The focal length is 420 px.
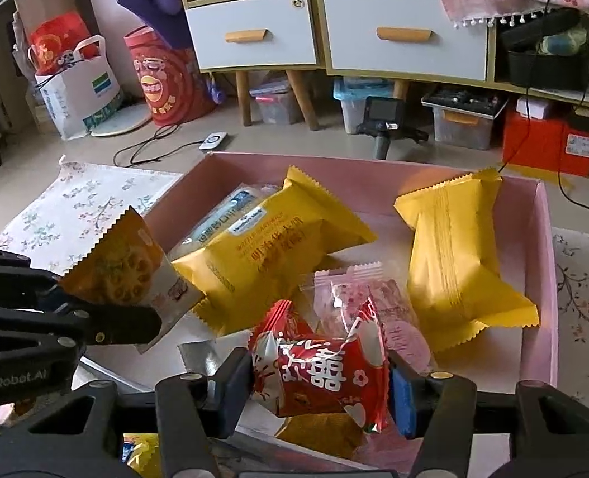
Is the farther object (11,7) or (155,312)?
(11,7)

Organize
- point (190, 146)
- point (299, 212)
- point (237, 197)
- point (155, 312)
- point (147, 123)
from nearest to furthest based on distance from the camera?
point (155, 312) → point (299, 212) → point (237, 197) → point (190, 146) → point (147, 123)

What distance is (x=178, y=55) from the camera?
1.180m

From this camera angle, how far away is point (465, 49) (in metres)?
0.755

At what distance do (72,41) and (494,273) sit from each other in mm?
1630

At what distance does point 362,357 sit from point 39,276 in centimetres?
15.3

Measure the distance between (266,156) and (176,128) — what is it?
3.606 ft

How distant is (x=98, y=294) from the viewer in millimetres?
176

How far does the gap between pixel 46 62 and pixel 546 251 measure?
1663 mm

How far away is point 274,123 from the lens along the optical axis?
117.7 cm

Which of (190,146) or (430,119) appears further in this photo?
(190,146)

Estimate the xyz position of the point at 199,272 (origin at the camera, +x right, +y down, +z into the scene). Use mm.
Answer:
(-53, 18, 225)

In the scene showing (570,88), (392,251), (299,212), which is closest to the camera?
(299,212)

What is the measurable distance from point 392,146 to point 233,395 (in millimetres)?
966

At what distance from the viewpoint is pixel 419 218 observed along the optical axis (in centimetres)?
22.5

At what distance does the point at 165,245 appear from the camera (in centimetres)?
28.8

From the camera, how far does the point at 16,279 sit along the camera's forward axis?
16.4cm

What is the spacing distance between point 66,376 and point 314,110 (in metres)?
1.052

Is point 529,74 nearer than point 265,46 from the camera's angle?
Yes

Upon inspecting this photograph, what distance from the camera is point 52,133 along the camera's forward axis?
5.371ft

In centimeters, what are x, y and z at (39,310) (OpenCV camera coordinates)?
(-12.0, 3.2, 16.7)

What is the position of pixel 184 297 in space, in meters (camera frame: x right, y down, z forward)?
(-0.057, 0.030, 0.206)

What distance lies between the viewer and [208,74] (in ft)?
4.002
